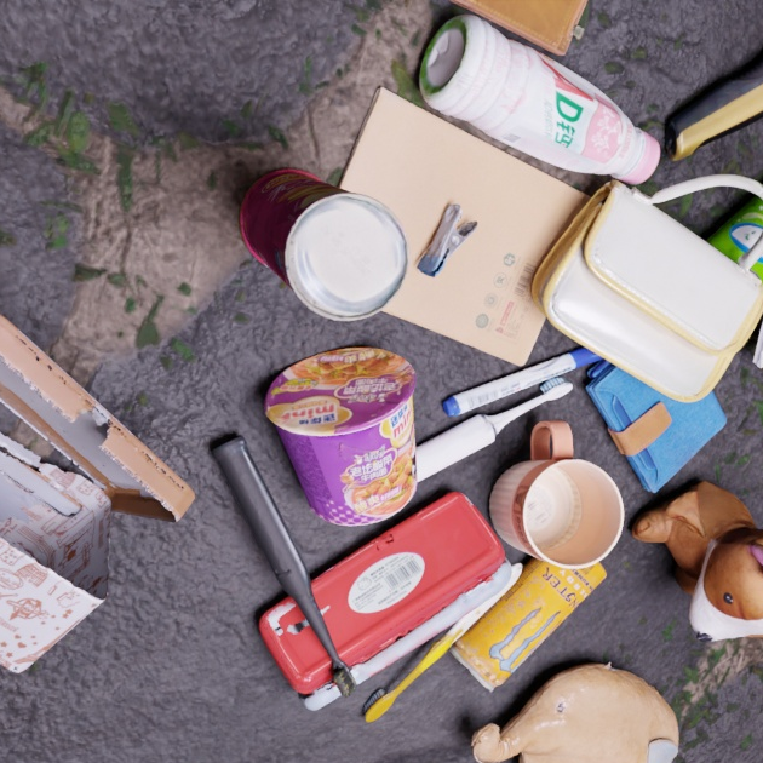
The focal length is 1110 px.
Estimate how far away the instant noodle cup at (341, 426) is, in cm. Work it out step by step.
Opposite edges: (344, 347), (344, 526)
Actual size parallel to the image plane ≈ 13.2 cm
Size in pixels = 526 - 347 = 179 px
Distance = focal length × actual size / size in pixels = 1110 × 13.2 / 179 = 81.9 cm
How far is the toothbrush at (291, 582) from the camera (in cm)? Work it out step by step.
Opposite edges: (223, 439), (350, 692)
Actual size parallel to the image plane ≈ 21.1 cm
Size in pixels = √((350 - 223)² + (692 - 439)²) = 283 px
Distance = focal length × actual size / size in pixels = 1110 × 21.1 / 283 = 82.8 cm
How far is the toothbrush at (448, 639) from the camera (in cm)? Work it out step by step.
Opposite edges: (363, 718), (521, 564)
Actual size parallel to the image plane ≈ 18.9 cm
Size in pixels = √((521 - 363)² + (718 - 564)²) = 221 px
Distance = focal length × actual size / size in pixels = 1110 × 18.9 / 221 = 94.9 cm
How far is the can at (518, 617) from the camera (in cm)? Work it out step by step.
Opposite edges: (599, 563), (481, 685)
Actual size parallel to the image plane ≈ 14.8 cm
Size in pixels = √((599 - 481)² + (685 - 563)²) = 170 px
Distance = focal length × actual size / size in pixels = 1110 × 14.8 / 170 = 96.6 cm
